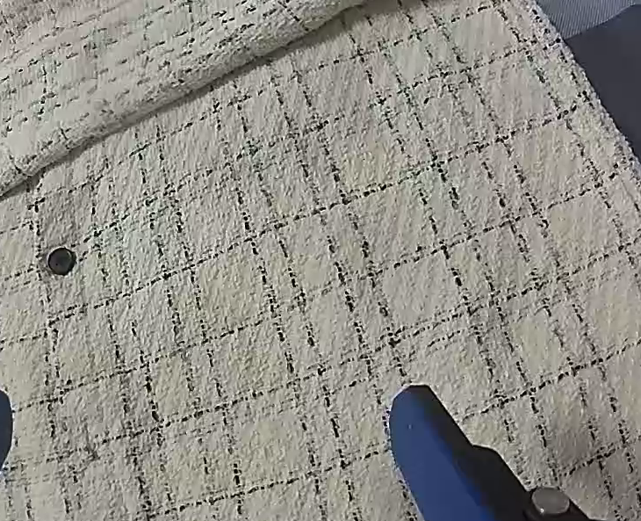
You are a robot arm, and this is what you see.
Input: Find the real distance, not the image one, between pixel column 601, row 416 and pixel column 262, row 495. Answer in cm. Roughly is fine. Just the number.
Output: 13
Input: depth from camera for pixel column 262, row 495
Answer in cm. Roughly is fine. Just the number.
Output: 19
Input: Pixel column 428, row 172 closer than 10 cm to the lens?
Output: No.
